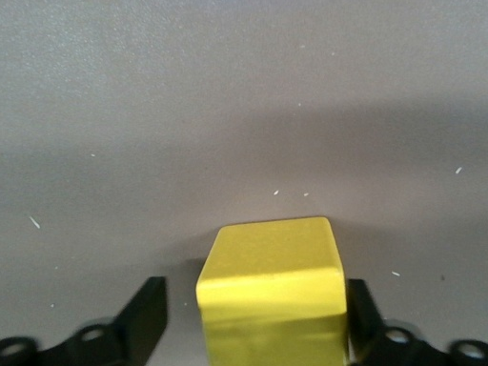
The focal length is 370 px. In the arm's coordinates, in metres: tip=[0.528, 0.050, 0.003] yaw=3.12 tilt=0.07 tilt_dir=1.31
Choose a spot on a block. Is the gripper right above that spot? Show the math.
Block: at (272, 306)
Where the gripper would land: (260, 293)
Error right in the image ~ 0.008 m
Error up in the image ~ 0.018 m, after correcting for the viewing angle (in raw pixels, the point is below the landing spot)
Image right, in the arm's axes = (cos(yaw), sin(yaw)) = (cos(3.12), sin(3.12)) = (-1.000, 0.022)
Image up, in the arm's axes = (-sin(yaw), cos(yaw)) = (-0.022, -1.000)
Move = error right * image right + error up * image up = 0.008 * (-1.000, 0.022) + 0.018 * (-0.022, -1.000) = (-0.008, -0.018) m
Target = tip + move = (0.528, 0.050) + (-0.008, -0.018) = (0.520, 0.032) m
Distance to move = sqrt((-0.008)**2 + (-0.018)**2) = 0.01970 m
Lined up (within 0.02 m)? 0.01970 < 0.02, so yes
